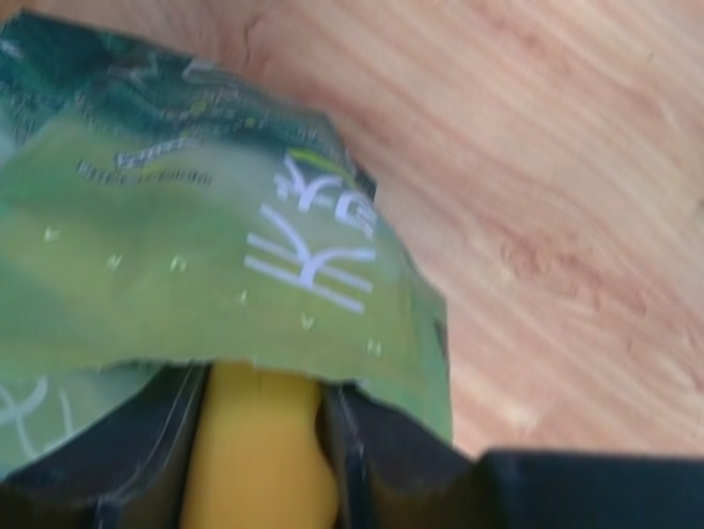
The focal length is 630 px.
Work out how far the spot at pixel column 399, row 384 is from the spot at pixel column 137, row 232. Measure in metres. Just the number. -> 0.062
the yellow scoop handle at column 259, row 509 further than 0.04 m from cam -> Yes.
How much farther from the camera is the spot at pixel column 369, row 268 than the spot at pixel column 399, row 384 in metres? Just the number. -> 0.030
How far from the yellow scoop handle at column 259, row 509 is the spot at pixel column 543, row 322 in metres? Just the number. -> 0.288
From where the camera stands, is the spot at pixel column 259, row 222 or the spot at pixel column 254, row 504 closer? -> spot at pixel column 254, row 504
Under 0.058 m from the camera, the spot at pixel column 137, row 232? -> No.
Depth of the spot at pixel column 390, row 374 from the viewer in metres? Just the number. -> 0.118
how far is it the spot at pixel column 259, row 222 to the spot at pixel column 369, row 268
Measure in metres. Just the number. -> 0.027
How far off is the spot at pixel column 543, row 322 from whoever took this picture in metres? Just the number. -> 0.350
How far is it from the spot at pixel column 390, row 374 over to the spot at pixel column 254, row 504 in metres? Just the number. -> 0.041
